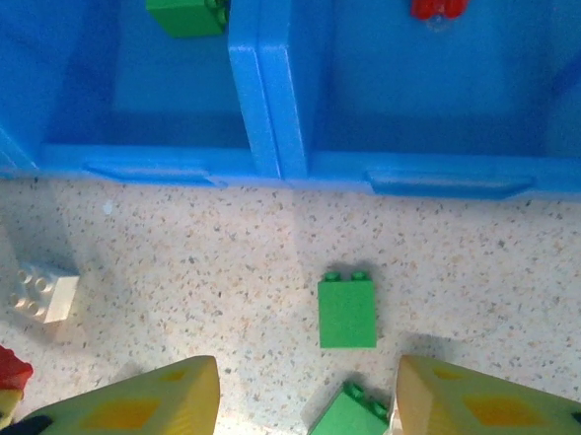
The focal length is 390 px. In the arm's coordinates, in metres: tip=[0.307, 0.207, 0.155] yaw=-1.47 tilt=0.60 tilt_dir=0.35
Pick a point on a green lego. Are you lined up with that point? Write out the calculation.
Green lego: at (346, 302)
Spot straight below the gripper: (342, 319)
Error right in the picture ≈ 0.002 m
Error up in the picture ≈ 0.010 m
Picture right, in the arm's axes = (cos(yaw), sin(yaw)) = (cos(-1.47), sin(-1.47)) = (0.101, -0.995)
Picture up, in the arm's axes = (-sin(yaw), cos(yaw)) = (0.995, 0.101)
Move = error right × picture right + error up × picture up = 0.002 × (0.101, -0.995) + 0.010 × (0.995, 0.101) = (0.010, -0.001) m
Goal = tip + move = (0.307, 0.207) + (0.010, -0.001) = (0.317, 0.206) m
Distance to move = √(0.010² + (-0.001)²) = 0.010 m
Lined up (within 0.02 m)? 0.010 < 0.02, so yes
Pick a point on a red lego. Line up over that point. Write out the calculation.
Red lego: at (5, 371)
Spot straight below the gripper: (342, 319)
Error right in the picture ≈ -0.185 m
Error up in the picture ≈ -0.027 m
Picture right, in the arm's axes = (cos(yaw), sin(yaw)) = (cos(-1.47), sin(-1.47)) = (0.101, -0.995)
Picture up, in the arm's axes = (-sin(yaw), cos(yaw)) = (0.995, 0.101)
Move = error right × picture right + error up × picture up = -0.185 × (0.101, -0.995) + (-0.027) × (0.995, 0.101) = (-0.046, 0.181) m
Goal = tip + move = (0.307, 0.207) + (-0.046, 0.181) = (0.261, 0.388) m
Distance to move = √((-0.046)² + 0.181²) = 0.187 m
Lined up to begin with (within 0.02 m)? 0.187 ≥ 0.02, so no
